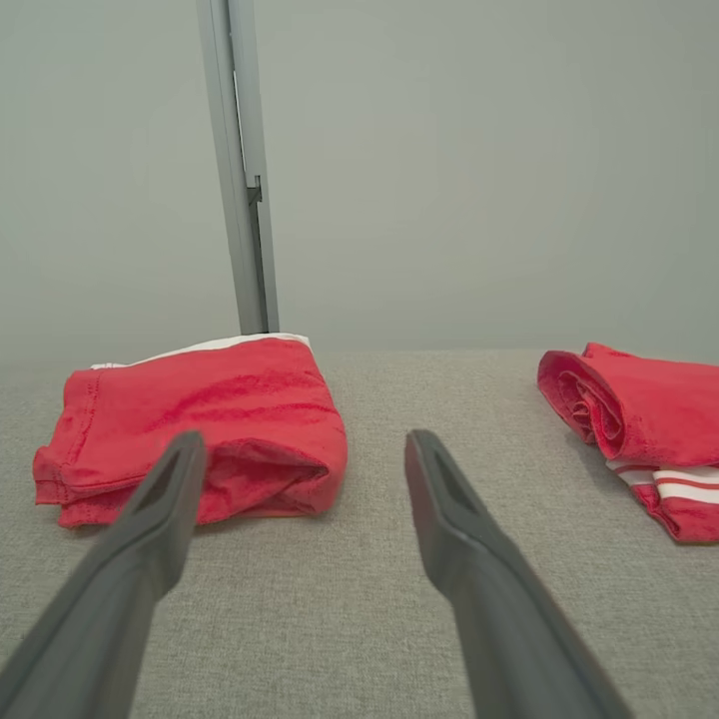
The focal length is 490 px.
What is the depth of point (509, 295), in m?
0.73
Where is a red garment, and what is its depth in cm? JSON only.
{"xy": [244, 392], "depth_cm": 32.1}
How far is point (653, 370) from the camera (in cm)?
31.6
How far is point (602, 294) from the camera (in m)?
0.71
